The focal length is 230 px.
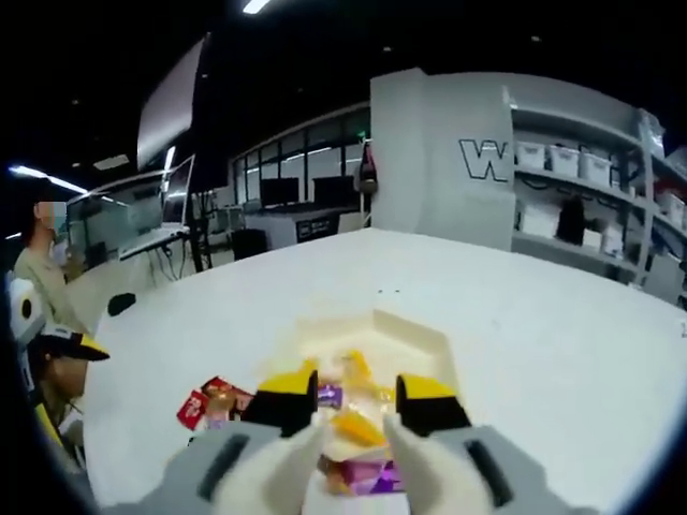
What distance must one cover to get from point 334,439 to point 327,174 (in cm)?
392.5

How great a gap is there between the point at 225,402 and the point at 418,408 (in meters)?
0.191

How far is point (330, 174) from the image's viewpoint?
11.745ft

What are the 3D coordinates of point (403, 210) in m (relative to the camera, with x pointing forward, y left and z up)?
(2.427, -0.550, 0.670)

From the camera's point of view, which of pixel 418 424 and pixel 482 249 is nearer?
pixel 418 424

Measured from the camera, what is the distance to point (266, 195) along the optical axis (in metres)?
2.483

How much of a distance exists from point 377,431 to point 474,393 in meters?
0.128

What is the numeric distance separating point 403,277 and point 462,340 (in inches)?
9.94

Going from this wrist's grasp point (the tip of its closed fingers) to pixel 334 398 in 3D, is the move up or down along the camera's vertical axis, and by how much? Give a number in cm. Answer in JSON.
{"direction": "down", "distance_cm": 6.7}

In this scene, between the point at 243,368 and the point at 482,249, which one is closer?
the point at 243,368

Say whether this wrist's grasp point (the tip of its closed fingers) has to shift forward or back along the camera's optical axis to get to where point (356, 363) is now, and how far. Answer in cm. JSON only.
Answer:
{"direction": "forward", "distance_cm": 10.2}

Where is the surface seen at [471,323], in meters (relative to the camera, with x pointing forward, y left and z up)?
(0.331, -0.195, -0.088)

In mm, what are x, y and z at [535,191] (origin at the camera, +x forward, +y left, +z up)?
(1590, -1791, 782)

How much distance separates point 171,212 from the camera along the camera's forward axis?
23.99 inches

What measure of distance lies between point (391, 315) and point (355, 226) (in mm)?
2382

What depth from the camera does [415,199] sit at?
7.592 feet

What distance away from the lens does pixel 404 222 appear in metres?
2.463

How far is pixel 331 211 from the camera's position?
235.8cm

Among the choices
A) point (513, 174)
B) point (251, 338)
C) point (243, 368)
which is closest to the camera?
point (243, 368)

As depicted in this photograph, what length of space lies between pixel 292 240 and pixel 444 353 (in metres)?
2.107

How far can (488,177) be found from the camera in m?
1.914

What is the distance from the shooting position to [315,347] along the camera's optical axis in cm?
27.7

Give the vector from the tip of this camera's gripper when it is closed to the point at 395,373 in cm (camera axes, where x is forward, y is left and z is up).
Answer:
(10.6, -3.6, -6.2)

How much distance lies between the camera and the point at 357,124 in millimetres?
2982

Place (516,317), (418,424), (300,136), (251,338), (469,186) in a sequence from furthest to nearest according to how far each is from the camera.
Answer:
1. (300,136)
2. (469,186)
3. (516,317)
4. (251,338)
5. (418,424)

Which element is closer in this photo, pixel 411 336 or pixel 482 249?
pixel 411 336

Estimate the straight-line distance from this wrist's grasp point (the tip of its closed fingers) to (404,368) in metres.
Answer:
0.137
